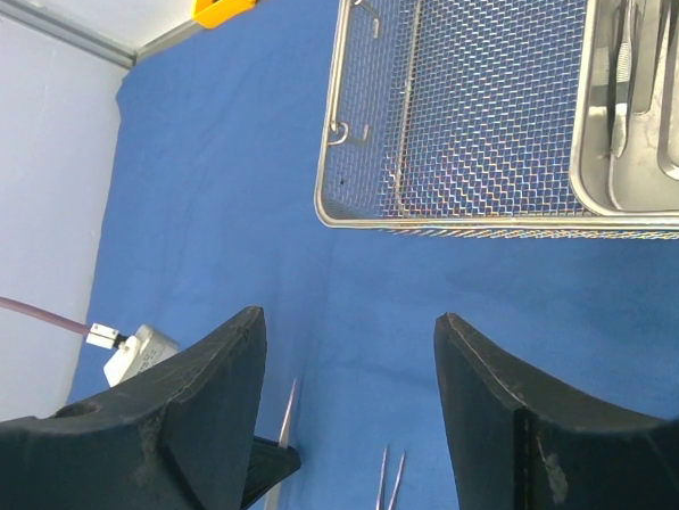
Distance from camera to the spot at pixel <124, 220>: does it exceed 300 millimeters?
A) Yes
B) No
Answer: A) Yes
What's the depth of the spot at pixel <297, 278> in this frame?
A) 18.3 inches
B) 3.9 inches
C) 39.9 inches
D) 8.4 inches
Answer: A) 18.3 inches
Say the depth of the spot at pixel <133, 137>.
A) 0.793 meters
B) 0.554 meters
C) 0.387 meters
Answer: A) 0.793 meters
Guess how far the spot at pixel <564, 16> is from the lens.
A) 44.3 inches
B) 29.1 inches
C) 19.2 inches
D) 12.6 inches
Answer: D) 12.6 inches
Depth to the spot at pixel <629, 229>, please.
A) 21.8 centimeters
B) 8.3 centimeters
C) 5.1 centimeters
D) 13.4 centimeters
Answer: A) 21.8 centimeters
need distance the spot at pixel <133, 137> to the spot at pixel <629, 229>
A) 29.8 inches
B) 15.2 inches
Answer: A) 29.8 inches
